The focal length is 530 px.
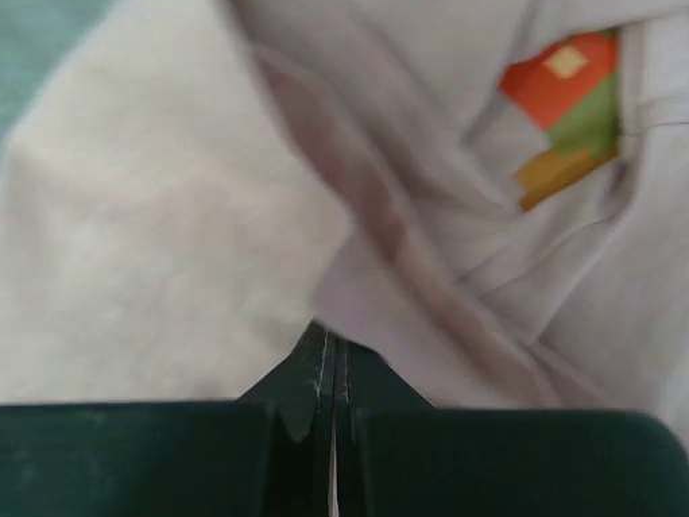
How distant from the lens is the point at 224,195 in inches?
5.28

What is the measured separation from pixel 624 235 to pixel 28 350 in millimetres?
171

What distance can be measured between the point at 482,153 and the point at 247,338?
0.083m

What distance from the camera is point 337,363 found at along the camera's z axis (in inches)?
4.22

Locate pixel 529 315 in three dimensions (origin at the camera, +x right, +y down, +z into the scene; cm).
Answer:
(5.4, 1.7, 15.4)

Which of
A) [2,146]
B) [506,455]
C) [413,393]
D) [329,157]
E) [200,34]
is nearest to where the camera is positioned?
[506,455]

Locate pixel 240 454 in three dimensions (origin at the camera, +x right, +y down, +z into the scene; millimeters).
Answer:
(-7, 13, 34)

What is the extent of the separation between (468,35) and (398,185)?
0.042 meters

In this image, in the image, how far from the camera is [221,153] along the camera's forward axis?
0.130 m

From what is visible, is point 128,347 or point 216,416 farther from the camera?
point 128,347

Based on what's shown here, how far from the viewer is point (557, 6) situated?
0.133m

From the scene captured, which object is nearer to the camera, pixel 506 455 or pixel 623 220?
pixel 506 455

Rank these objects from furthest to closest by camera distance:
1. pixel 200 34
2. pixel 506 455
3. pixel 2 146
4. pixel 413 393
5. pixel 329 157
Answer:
1. pixel 2 146
2. pixel 329 157
3. pixel 200 34
4. pixel 413 393
5. pixel 506 455

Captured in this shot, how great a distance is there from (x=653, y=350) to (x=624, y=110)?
0.231 feet

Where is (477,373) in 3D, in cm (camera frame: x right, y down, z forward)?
(3.9, 3.3, 15.3)

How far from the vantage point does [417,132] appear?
0.141 m

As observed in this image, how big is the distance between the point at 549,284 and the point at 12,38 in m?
0.173

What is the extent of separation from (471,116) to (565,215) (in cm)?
4.0

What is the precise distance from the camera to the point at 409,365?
13.4 centimetres

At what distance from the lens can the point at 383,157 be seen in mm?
145

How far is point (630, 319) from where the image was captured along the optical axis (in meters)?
0.155

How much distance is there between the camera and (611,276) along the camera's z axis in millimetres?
153
